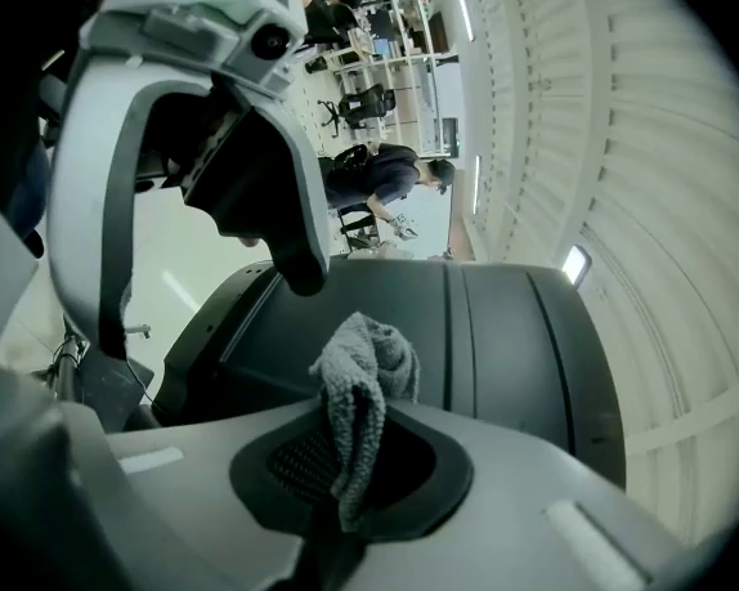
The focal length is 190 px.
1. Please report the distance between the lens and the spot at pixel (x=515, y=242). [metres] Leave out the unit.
2.62
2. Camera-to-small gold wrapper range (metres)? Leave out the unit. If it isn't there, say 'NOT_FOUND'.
NOT_FOUND
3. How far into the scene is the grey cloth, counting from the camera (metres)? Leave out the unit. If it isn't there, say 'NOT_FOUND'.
0.09
